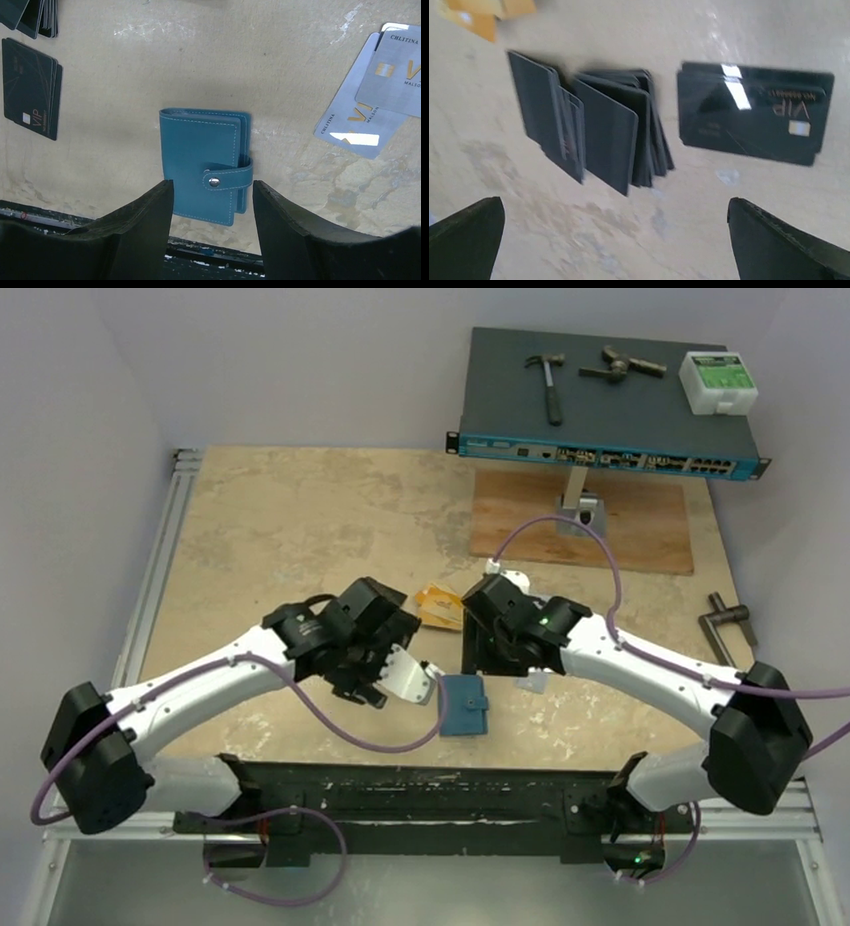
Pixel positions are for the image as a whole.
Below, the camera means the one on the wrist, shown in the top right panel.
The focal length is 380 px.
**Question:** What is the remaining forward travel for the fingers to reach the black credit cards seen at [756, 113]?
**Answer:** Approximately 8.3 cm.

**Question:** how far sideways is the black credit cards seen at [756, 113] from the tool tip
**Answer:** My estimate is 8.1 cm to the right.

